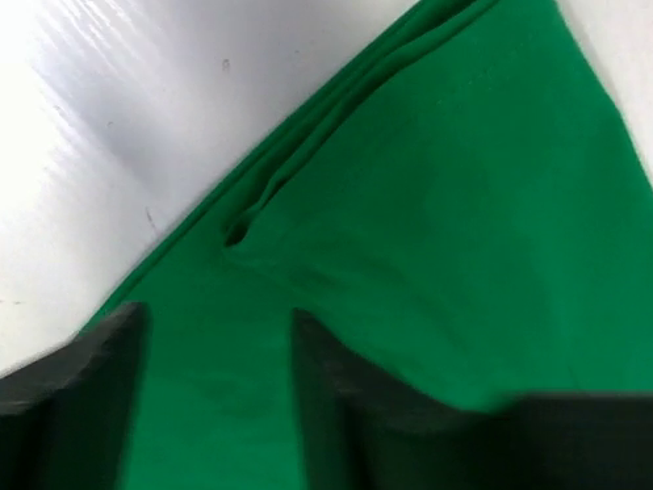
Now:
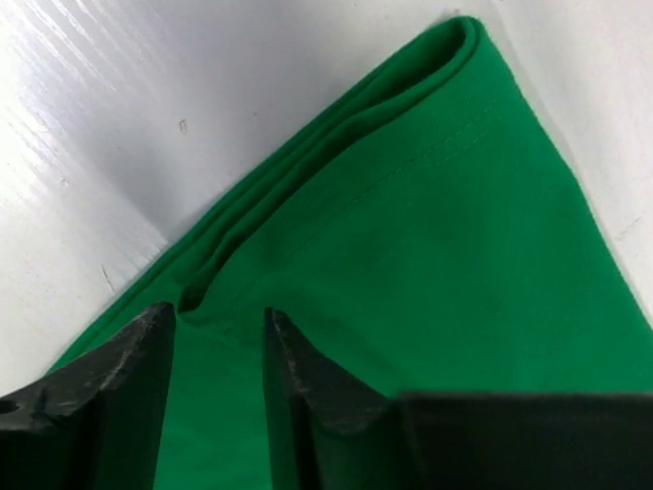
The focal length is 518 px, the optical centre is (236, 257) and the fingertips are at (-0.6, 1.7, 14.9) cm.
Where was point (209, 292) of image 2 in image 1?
[252, 231]
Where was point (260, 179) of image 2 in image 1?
[301, 121]
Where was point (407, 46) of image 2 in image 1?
out of view
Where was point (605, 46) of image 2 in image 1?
out of view
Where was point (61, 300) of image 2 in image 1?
[105, 245]
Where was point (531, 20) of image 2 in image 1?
out of view
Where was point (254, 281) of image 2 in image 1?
[298, 222]
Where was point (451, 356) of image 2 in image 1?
[488, 298]
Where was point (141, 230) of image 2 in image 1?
[184, 173]
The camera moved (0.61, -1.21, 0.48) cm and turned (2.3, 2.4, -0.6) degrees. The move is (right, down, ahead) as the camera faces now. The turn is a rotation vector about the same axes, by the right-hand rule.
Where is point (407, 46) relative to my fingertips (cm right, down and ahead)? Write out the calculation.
Match in image 1: out of view, so can't triangulate
Depth ≈ 13.7 cm
Right of the camera = (x - centre x) × depth / focal length = (407 - 236) × 13.7 / 518 = 4.5 cm
Down from the camera = (y - centre y) × depth / focal length = (46 - 257) × 13.7 / 518 = -5.6 cm
Offset = (right, down, depth) - fingertips = (4.5, -5.6, 13.7) - (-0.6, 1.7, 14.9) = (5.1, -7.3, -1.2) cm
Between the fingers? no
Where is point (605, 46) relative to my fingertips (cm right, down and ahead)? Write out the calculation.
Match in image 1: out of view, so can't triangulate
Depth ≈ 14.1 cm
Right of the camera ≈ 10.2 cm
Down from the camera ≈ -5.8 cm
Offset = (right, down, depth) - fingertips = (10.2, -5.8, 14.1) - (-0.6, 1.7, 14.9) = (10.8, -7.5, -0.8) cm
Between the fingers? no
